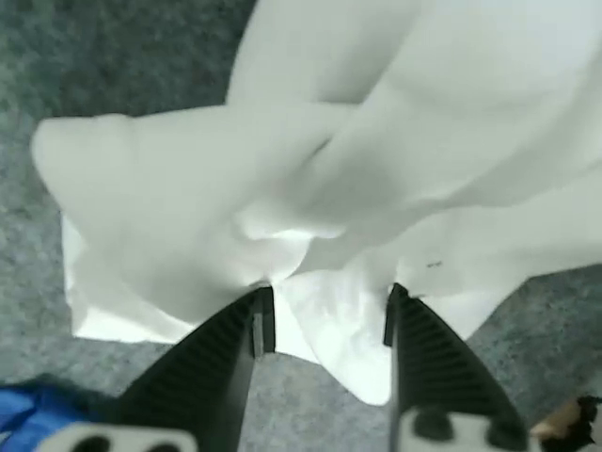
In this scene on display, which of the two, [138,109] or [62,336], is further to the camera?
[62,336]

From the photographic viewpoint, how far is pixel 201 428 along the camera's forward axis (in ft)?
0.316

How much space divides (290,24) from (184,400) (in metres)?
0.094

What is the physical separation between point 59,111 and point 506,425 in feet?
0.411

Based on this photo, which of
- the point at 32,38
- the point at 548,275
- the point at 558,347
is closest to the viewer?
the point at 32,38

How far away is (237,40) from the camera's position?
102 millimetres

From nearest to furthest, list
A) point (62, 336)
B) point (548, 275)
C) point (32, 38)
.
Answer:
1. point (32, 38)
2. point (62, 336)
3. point (548, 275)

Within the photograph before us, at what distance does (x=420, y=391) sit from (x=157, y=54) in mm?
102

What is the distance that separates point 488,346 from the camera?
0.176 m

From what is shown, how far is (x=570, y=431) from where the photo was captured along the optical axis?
0.227 m

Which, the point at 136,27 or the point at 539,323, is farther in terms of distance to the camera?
the point at 539,323

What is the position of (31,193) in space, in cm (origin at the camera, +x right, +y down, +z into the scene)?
(-7.1, -0.9, 11.3)

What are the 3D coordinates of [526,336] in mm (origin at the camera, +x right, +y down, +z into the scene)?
(94, 46, 177)

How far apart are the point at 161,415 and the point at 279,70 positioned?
0.308 feet

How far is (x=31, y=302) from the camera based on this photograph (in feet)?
0.421

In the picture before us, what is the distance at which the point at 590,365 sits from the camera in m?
0.194

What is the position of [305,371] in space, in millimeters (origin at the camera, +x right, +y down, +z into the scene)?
(2, 56, 165)

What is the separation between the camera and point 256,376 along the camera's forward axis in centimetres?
16.1

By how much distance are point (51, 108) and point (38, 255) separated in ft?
0.143

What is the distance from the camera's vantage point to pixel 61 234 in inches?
4.71

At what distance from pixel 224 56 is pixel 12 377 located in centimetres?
12.5

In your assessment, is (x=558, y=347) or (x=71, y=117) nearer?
(x=71, y=117)

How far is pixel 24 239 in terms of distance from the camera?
0.389ft
